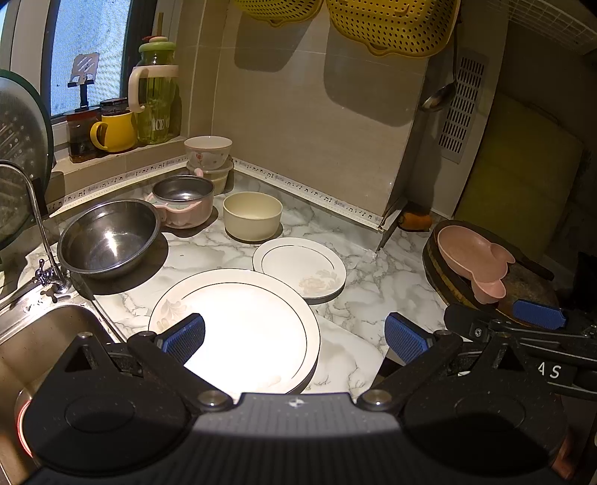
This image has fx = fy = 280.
**How far from the camera would you say the plate seen at (x=262, y=330) is?
A. 13.3 inches B. 34.5 inches C. 55.7 inches D. 21.4 inches**
A. 13.3 inches

**Planning a pinch grasp: is the cream bowl seen at (x=247, y=207) narrower than the 10 inches finger gap?
A. Yes B. No**
A. Yes

